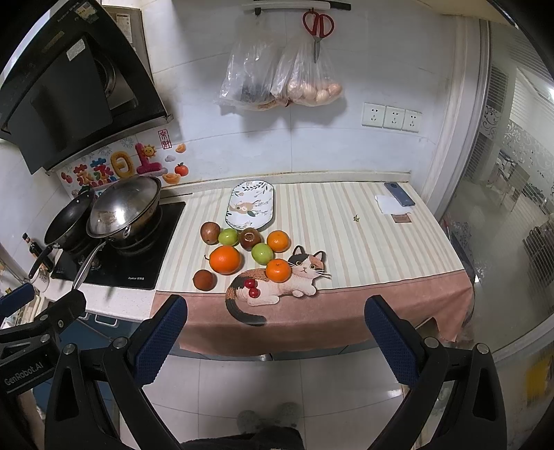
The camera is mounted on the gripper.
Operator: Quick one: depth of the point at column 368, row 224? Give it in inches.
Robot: About 26.3 in from the camera.
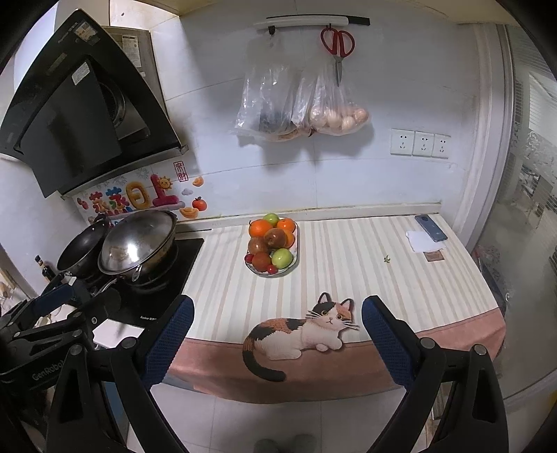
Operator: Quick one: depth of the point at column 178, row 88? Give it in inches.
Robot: About 19.6 in from the camera.
